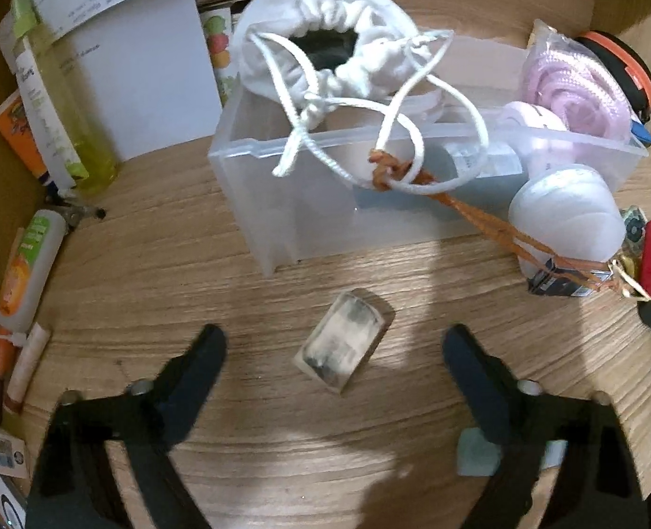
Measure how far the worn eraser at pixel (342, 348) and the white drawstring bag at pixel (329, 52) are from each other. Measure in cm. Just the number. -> 11.6
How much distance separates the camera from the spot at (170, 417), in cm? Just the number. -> 6.2
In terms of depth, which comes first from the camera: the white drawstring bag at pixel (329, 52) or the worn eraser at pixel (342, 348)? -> white drawstring bag
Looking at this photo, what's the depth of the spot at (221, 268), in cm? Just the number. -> 15.0
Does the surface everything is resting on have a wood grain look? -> Yes, it does
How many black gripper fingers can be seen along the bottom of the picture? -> Two
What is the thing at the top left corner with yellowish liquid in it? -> A clear bottle
